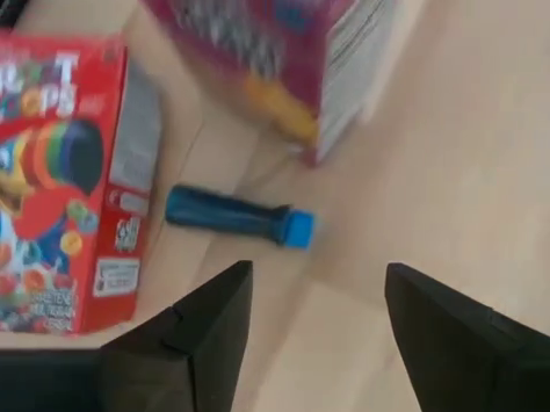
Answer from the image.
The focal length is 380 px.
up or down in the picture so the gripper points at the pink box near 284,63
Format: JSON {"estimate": "up"}
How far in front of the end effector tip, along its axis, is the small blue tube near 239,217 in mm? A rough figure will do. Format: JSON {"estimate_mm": 65}
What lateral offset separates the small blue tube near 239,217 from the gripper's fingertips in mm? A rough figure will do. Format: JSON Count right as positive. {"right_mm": -35}
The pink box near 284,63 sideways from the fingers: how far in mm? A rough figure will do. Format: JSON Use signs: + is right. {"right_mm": -13}
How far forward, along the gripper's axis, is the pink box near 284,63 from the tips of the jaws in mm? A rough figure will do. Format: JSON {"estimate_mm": 16}
